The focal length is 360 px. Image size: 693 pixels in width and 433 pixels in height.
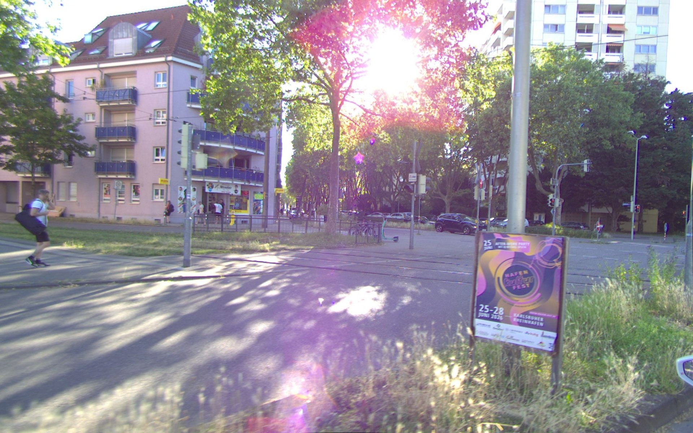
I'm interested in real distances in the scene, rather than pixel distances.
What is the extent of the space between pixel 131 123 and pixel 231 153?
7.77m

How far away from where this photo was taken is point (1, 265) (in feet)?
25.8

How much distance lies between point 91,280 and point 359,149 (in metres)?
15.8

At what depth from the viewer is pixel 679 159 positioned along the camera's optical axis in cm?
3929

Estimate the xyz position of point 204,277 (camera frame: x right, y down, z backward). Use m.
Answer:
(-3.01, 1.17, -7.40)

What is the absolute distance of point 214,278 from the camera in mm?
7383

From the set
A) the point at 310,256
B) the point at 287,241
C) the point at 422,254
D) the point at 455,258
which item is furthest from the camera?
the point at 287,241

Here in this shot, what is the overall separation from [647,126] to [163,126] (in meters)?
53.8

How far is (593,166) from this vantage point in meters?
44.1

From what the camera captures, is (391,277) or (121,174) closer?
(391,277)

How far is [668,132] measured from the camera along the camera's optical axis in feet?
137

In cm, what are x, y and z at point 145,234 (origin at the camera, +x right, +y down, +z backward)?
(-857, 62, -1498)

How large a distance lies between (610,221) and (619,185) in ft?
22.8

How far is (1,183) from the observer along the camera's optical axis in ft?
110

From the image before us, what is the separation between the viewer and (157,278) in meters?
7.22

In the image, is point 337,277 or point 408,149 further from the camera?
point 408,149

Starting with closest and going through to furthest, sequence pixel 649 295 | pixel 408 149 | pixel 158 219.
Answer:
pixel 649 295
pixel 408 149
pixel 158 219

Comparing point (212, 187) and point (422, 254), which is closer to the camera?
point (422, 254)

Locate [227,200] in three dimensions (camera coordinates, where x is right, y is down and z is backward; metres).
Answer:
(-10.37, -1.51, -30.35)

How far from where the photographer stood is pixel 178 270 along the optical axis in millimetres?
7577

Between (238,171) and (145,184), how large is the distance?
701cm

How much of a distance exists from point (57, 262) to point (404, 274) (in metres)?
8.31

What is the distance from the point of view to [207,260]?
9.64 m
